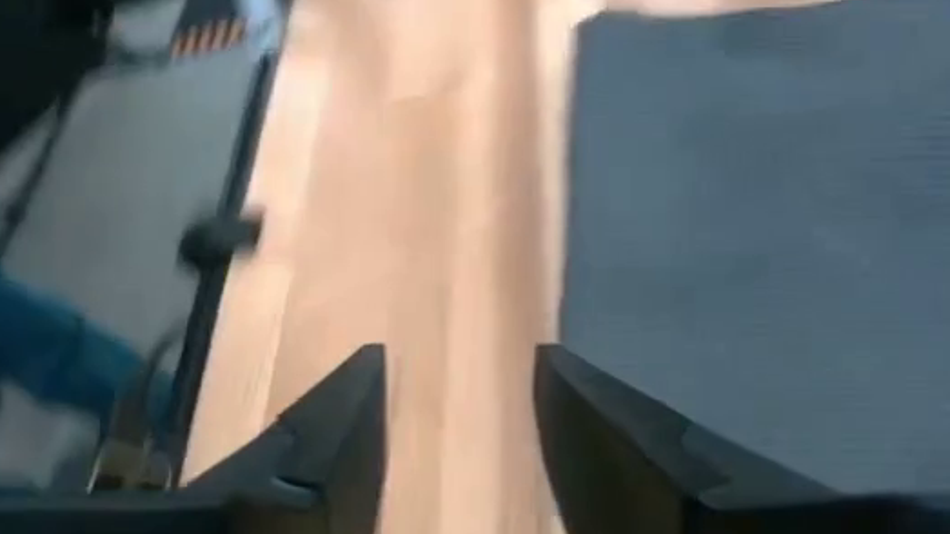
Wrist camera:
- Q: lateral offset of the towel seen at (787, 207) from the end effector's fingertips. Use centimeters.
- Right by 14.7 centimeters
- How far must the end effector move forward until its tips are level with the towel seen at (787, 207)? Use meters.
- 0.139 meters
